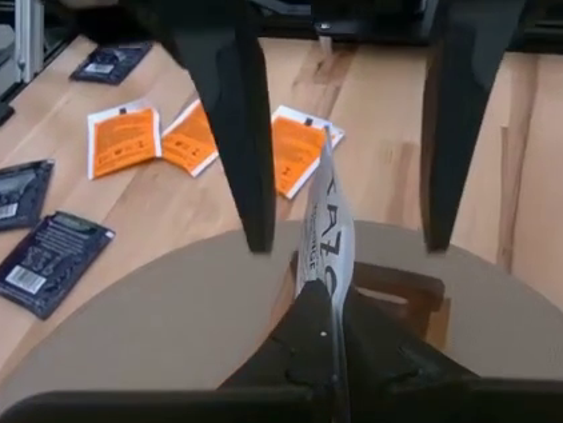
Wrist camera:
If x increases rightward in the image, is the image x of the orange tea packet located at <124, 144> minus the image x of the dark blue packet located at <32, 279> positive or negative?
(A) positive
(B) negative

(A)

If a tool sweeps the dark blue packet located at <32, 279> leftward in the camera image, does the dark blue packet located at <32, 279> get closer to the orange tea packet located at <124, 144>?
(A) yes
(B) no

(B)

